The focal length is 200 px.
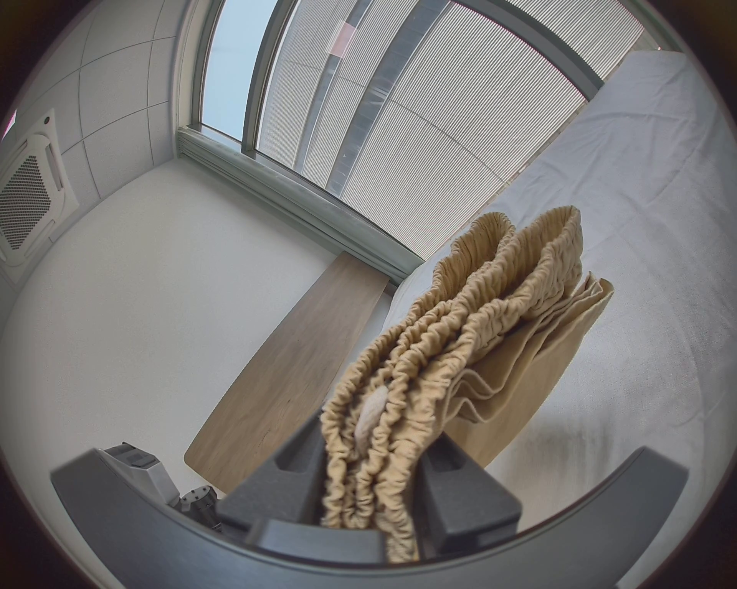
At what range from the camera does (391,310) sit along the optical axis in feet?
3.83

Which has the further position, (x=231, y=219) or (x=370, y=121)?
(x=231, y=219)

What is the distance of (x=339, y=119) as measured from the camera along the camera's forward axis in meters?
0.91

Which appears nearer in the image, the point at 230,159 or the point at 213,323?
the point at 213,323

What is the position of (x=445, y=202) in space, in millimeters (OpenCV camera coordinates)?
(428, -514, 1003)

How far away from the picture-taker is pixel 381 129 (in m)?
0.87

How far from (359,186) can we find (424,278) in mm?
717

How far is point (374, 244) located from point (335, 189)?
482mm

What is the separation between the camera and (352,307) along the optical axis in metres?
1.18

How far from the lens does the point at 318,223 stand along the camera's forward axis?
4.175 ft

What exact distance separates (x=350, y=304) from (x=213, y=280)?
84.3 centimetres

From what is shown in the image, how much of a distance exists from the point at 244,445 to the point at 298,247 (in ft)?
3.98

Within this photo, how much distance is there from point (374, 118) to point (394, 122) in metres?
0.12

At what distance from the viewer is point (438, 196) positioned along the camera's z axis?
99.8 cm

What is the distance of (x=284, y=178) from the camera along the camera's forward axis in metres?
1.16

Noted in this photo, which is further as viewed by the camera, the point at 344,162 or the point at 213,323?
the point at 344,162

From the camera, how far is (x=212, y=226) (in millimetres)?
1132

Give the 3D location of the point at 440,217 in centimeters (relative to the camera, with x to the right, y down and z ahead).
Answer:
(41.9, -44.8, 107.4)

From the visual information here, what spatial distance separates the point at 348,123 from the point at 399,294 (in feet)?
3.51

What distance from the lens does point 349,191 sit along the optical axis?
122.6 centimetres

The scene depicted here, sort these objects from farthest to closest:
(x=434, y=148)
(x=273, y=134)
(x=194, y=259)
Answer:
(x=273, y=134) > (x=194, y=259) > (x=434, y=148)

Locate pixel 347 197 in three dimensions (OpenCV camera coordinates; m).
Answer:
(-0.141, -0.656, 1.261)

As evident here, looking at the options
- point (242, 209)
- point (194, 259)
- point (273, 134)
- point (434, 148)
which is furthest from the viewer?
point (242, 209)
